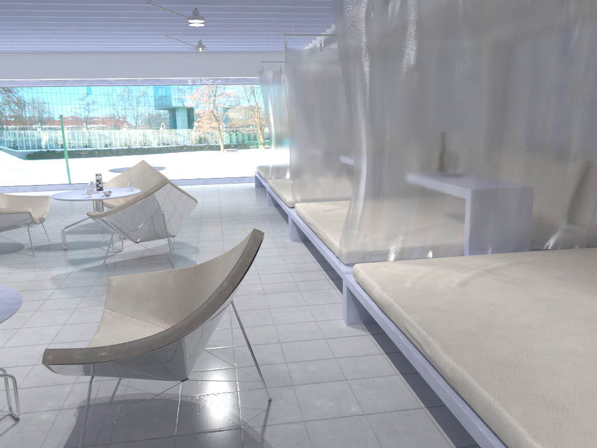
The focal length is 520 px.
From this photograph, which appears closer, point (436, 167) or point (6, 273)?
point (436, 167)

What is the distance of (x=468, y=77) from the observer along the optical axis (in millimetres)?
2888

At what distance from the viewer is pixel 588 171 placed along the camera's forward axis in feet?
10.3

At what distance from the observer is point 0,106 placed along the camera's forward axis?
10.7 m

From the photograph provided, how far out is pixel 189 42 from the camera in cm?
838

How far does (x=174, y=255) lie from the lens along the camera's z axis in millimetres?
4733

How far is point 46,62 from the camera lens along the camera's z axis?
358 inches

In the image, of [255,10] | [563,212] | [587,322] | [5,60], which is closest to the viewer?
[587,322]

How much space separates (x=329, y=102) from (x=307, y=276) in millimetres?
1917

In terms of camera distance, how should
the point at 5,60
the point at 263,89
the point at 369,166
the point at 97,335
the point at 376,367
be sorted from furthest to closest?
the point at 5,60, the point at 263,89, the point at 369,166, the point at 376,367, the point at 97,335

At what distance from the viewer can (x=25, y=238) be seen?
5597mm

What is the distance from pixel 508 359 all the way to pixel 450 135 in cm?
161

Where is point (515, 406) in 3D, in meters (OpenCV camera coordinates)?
(0.59, 0.50, 1.42)

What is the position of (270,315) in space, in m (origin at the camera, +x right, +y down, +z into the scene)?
(-0.17, 0.57, 3.20)

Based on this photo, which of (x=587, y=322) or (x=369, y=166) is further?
(x=369, y=166)

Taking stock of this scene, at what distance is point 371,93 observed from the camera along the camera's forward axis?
280 cm

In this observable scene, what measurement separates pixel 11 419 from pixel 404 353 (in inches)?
64.3

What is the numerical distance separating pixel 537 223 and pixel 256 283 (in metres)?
1.96

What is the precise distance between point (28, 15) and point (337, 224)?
4.76 meters

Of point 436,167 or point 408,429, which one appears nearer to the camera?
point 408,429

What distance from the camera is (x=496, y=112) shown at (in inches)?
119

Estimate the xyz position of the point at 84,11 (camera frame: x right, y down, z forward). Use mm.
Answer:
(-2430, -2416, 5879)

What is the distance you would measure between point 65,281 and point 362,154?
8.43 ft
